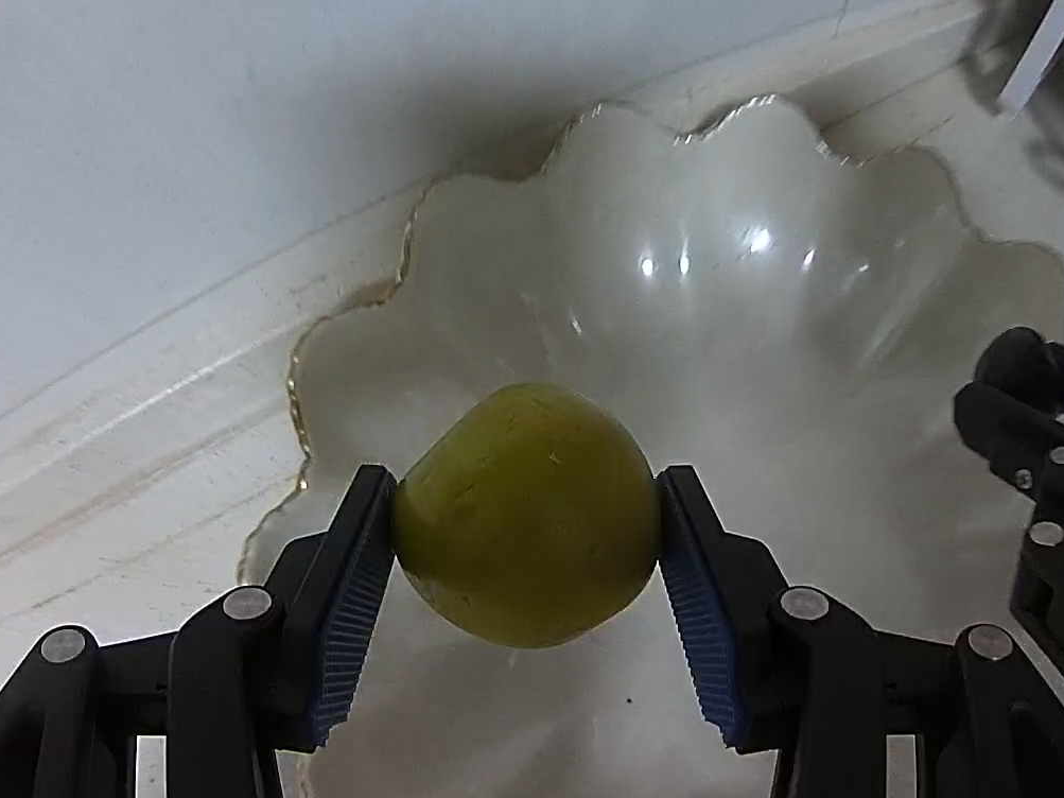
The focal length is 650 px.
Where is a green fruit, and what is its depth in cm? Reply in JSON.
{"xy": [528, 523], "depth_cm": 9.2}
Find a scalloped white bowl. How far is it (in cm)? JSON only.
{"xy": [782, 313], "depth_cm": 23.3}
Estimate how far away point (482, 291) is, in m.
0.21
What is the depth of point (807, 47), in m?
0.26
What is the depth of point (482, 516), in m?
0.09
